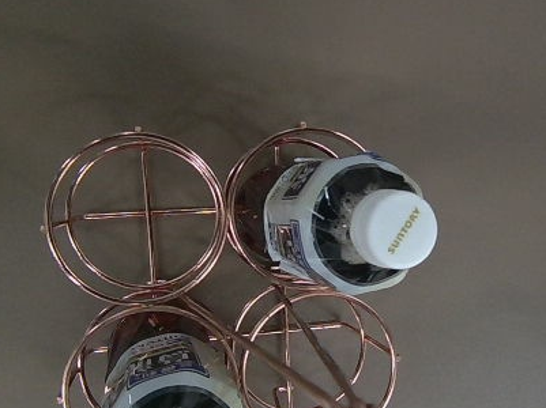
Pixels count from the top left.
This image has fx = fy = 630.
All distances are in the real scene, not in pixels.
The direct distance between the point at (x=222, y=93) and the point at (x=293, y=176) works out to 14.8 cm.
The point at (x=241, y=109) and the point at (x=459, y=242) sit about 18.7 cm from each other.
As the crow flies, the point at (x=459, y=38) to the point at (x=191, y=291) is 26.5 cm.
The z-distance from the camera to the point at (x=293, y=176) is 31.4 cm.
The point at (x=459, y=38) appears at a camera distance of 46.1 cm.
